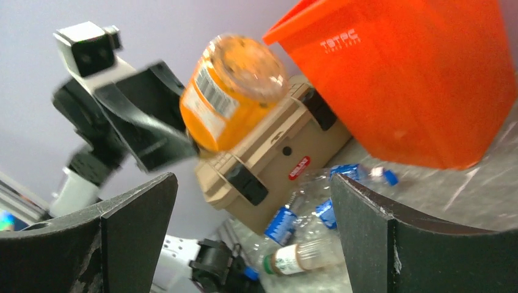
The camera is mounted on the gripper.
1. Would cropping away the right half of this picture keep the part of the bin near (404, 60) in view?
no
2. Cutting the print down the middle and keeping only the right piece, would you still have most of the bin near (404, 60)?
yes
